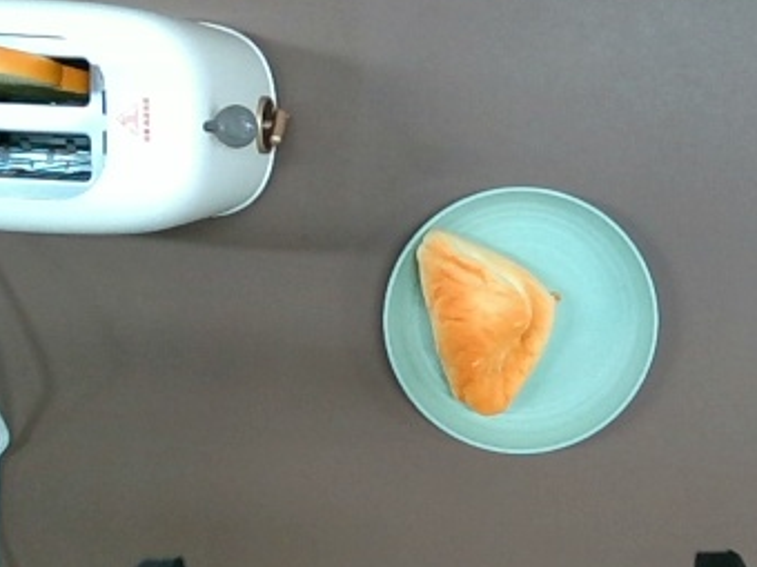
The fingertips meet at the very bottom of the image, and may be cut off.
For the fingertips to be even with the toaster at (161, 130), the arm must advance 32.6 cm.
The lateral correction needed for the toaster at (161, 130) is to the left.
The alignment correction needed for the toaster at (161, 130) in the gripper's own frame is 18.0 cm left and 8.0 cm up.
